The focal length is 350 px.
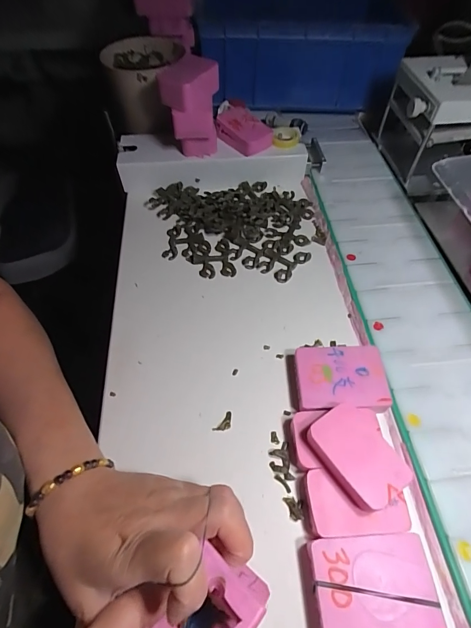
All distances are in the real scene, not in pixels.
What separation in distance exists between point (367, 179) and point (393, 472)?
0.395m

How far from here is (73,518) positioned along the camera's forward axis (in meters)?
0.218

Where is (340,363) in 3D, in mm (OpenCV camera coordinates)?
(96, 45, 319)

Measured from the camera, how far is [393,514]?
0.835 ft

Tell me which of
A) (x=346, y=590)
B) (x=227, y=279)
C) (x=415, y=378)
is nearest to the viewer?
(x=346, y=590)

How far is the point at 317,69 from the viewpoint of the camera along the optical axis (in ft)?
2.157

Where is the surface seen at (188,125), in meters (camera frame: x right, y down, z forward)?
(-0.058, -0.231, 0.427)

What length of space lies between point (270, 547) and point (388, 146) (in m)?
0.600

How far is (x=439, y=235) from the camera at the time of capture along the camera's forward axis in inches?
18.76

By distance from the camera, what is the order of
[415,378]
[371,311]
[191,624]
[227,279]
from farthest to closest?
[227,279] > [371,311] > [415,378] > [191,624]

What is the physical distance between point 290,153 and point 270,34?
0.229 metres

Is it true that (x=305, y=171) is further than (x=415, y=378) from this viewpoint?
Yes

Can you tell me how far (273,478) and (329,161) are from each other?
44.4 centimetres

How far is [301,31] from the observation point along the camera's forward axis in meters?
0.523

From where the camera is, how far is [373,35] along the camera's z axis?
19.83 inches

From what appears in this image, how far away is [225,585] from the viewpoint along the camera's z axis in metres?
0.183

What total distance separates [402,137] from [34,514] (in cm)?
68.3

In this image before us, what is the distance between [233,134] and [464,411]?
423 millimetres

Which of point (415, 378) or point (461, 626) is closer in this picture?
point (461, 626)

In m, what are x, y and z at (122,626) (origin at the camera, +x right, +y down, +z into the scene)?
(-0.062, 0.172, 0.191)

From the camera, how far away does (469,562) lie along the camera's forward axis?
0.807 ft

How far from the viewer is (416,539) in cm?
24.4

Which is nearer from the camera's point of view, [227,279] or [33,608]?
[33,608]
